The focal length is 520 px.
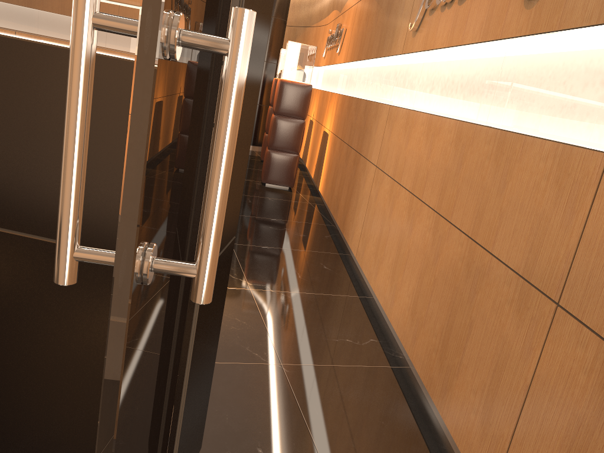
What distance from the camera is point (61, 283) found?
1.87 feet

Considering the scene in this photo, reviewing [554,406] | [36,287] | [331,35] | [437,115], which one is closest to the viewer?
[36,287]

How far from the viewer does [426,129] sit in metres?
3.33

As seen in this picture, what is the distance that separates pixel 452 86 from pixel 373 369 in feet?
5.54

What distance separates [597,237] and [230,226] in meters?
1.14

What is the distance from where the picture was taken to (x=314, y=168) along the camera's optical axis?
323 inches

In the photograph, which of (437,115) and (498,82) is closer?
(498,82)

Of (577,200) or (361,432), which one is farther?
(361,432)

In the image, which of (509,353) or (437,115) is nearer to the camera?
(509,353)

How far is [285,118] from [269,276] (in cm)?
368

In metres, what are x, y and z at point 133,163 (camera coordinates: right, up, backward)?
(-0.16, 0.06, -0.48)

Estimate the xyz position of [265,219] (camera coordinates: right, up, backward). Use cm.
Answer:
(-40, 8, -574)

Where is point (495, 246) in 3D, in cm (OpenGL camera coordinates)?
(82, -8, -223)

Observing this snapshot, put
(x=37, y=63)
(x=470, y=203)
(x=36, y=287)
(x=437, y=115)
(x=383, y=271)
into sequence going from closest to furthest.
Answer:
(x=37, y=63), (x=36, y=287), (x=470, y=203), (x=437, y=115), (x=383, y=271)

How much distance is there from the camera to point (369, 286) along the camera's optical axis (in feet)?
13.9

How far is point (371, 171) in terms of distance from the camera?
4.54 metres

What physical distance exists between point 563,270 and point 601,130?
47 cm

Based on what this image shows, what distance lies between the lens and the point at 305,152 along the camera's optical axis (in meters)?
9.83

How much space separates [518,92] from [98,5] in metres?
2.10

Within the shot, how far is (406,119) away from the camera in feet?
12.4

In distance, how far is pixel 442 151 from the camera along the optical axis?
3.00 metres

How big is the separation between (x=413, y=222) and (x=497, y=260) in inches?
43.9

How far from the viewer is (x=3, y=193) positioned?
4.70ft
